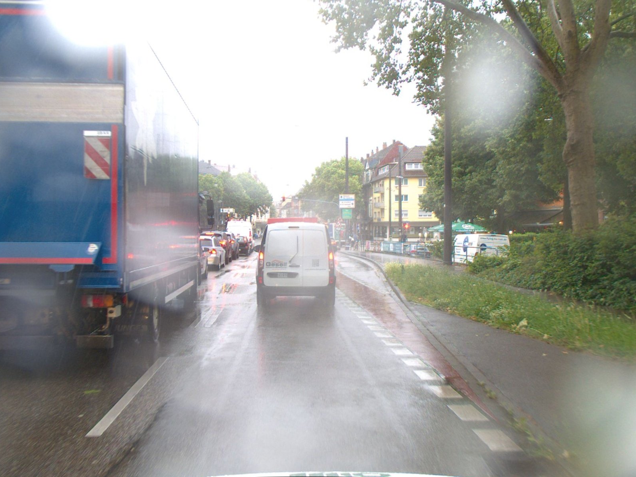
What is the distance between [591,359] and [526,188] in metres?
31.7

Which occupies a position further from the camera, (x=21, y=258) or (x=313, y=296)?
(x=313, y=296)

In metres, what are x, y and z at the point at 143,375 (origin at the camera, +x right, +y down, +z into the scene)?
(-1.76, 1.32, 6.46)

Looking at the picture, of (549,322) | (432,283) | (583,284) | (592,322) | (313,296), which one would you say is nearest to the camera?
(592,322)

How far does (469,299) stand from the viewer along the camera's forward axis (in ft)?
42.1

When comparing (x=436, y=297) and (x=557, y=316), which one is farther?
(x=436, y=297)

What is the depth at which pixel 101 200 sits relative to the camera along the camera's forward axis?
6.51 meters

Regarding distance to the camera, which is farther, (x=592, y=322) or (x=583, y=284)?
(x=583, y=284)

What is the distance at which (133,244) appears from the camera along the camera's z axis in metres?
6.56

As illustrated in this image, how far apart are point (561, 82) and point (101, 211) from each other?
42.0 ft

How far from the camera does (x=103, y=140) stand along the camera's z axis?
650cm

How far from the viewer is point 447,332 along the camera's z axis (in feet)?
33.8

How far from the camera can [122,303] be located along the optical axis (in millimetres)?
6557

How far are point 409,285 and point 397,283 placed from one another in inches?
81.2

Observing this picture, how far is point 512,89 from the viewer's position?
21713 millimetres

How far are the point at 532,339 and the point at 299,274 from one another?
5.45 m

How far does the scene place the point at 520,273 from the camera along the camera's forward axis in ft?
64.6

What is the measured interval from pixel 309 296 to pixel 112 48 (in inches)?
308

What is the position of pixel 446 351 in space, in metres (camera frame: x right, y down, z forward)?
(1.76, 1.47, 8.79)

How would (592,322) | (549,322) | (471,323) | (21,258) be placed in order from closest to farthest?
(21,258)
(592,322)
(549,322)
(471,323)

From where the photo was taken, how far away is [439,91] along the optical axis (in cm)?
2386

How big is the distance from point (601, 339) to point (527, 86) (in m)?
14.0

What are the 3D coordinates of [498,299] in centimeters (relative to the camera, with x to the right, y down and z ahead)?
(342, 110, 1224)
